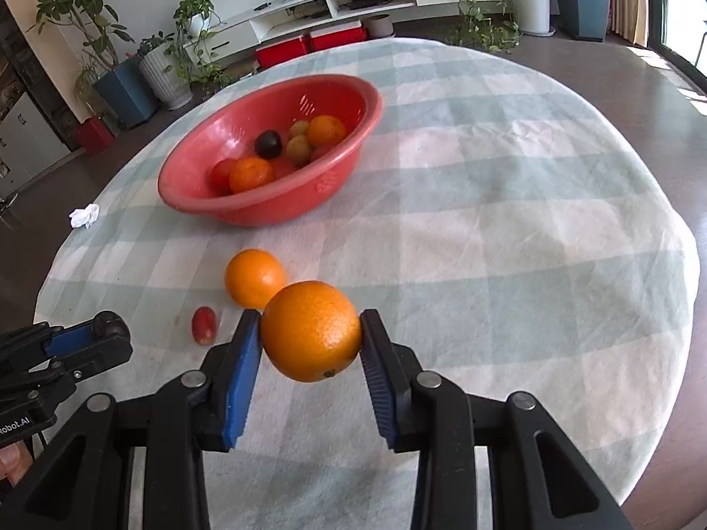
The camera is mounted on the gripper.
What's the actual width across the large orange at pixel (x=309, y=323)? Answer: The large orange at pixel (x=309, y=323): about 3 centimeters.
